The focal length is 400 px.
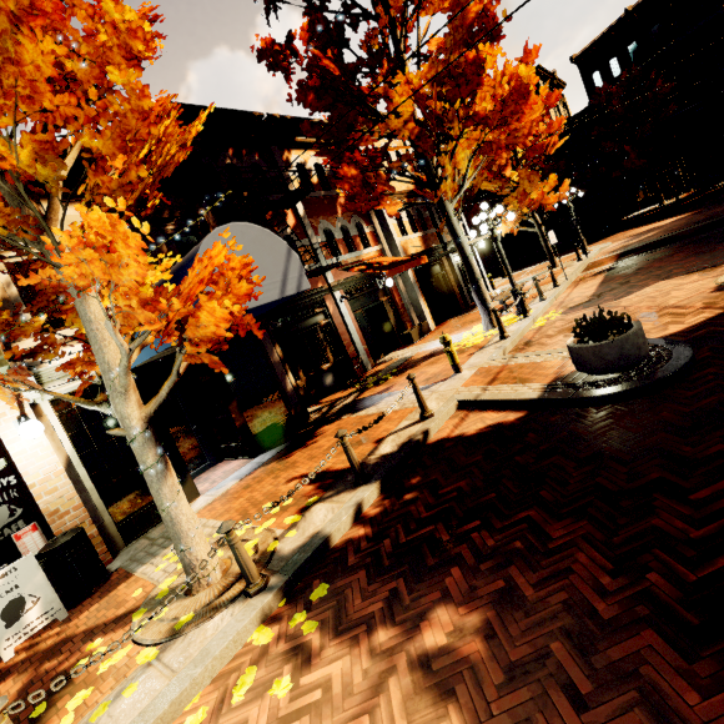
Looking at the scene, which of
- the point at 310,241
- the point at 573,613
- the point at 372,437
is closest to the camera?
the point at 573,613

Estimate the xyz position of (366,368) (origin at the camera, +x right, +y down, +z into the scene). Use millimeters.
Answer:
(165, 212, 14515)

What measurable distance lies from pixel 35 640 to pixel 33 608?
0.42m

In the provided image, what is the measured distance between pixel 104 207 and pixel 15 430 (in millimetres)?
4197

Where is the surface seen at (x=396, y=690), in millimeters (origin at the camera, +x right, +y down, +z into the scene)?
(242, 2293, 2874)

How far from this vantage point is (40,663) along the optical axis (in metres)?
4.94

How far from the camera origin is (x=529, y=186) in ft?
62.1

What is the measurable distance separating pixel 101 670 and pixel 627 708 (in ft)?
15.6

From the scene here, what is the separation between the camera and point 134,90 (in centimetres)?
394

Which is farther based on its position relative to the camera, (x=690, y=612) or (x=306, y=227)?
(x=306, y=227)

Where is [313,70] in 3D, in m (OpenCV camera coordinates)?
(-1.19, -7.28, 9.71)

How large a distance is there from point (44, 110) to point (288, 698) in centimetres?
552

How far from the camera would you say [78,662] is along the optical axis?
4.63 m

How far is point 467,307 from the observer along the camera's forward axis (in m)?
20.0

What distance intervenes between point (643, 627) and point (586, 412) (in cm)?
328

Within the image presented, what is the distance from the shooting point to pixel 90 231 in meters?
3.26

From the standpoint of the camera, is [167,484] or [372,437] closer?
[167,484]

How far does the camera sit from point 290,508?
613cm

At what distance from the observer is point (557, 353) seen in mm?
7731

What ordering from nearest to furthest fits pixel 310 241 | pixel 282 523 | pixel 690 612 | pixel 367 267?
pixel 690 612 → pixel 282 523 → pixel 310 241 → pixel 367 267

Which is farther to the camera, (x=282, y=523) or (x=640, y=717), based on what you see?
(x=282, y=523)

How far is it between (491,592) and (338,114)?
1116 cm

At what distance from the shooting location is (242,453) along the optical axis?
992cm
